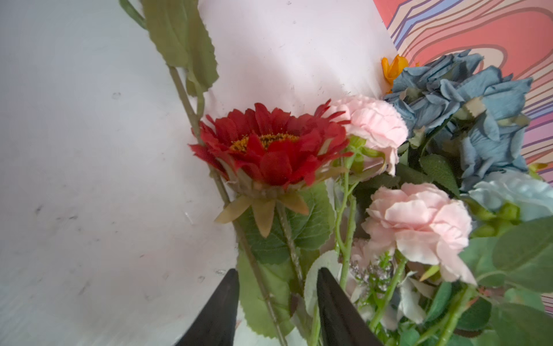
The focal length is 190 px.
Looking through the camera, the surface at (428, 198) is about 13.0cm away.
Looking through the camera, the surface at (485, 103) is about 18.4cm away.
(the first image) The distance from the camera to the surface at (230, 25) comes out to 15.3cm.
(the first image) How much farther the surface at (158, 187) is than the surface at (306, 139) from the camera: 3.2cm.
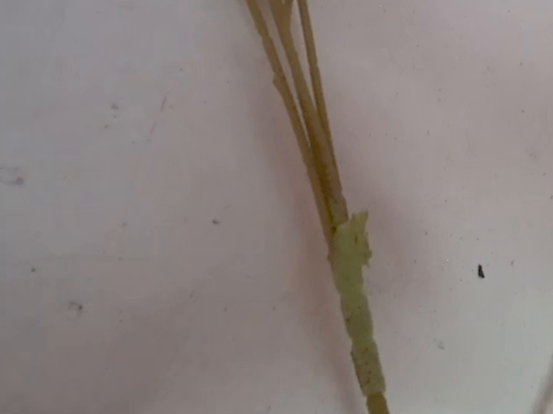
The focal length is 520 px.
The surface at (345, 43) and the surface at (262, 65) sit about 2.8cm from each other.
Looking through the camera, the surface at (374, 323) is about 14.8cm away.
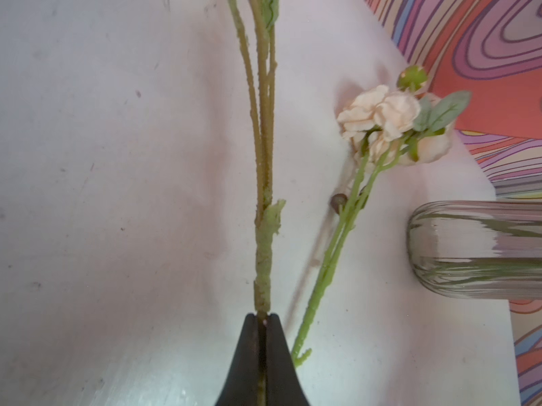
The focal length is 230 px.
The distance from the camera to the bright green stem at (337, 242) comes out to 18.5cm.
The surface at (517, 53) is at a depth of 36.9cm.
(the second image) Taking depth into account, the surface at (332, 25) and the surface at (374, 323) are 8.5cm apart.
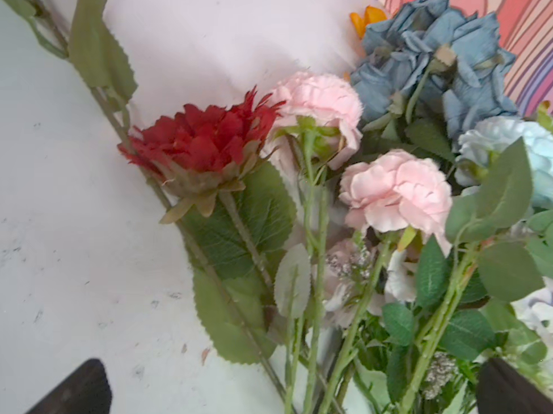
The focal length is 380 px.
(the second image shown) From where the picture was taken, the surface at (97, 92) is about 13.9cm away.
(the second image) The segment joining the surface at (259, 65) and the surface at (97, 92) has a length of 4.0cm.
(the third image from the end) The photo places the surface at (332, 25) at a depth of 16.2cm.
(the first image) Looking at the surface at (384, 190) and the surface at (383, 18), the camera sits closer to the surface at (384, 190).
